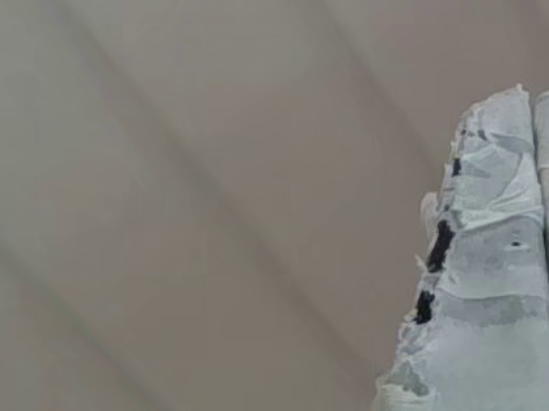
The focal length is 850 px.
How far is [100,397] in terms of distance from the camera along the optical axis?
0.373m

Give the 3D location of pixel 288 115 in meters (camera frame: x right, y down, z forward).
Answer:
(0.007, -0.036, 0.343)

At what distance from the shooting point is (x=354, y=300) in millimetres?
377

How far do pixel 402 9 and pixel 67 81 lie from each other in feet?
0.418

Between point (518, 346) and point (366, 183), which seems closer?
point (518, 346)

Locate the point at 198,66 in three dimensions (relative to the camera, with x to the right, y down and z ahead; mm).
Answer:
(-27, -53, 332)

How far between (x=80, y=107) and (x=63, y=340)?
0.095 m

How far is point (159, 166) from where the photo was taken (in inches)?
13.54

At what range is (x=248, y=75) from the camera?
33.6cm

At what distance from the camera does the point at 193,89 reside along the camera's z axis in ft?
1.097

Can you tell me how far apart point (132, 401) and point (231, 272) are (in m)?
0.068

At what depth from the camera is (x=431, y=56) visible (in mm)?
342

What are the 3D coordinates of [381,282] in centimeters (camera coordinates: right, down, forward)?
(4.8, 3.4, 37.7)

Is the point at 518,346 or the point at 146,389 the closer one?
the point at 518,346

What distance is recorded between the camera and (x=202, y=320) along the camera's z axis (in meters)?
0.369

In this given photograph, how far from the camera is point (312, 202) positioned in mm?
358

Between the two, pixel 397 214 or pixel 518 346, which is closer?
pixel 518 346

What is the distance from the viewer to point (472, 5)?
33.7cm

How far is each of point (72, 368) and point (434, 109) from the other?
17.9 cm

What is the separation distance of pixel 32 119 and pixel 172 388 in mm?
125
